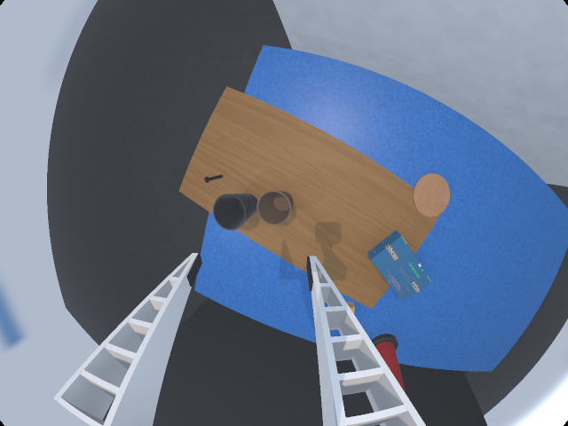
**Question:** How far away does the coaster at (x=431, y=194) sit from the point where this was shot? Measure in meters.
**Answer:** 0.432 meters.

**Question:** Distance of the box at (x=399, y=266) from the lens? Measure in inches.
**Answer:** 17.2 inches.

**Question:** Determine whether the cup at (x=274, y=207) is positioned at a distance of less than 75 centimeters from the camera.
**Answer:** Yes.

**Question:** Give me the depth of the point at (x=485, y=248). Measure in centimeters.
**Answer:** 41.9 centimeters.

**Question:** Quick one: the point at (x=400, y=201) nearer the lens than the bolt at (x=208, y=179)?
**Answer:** Yes.

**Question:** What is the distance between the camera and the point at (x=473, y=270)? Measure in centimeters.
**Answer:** 43.8 centimeters.

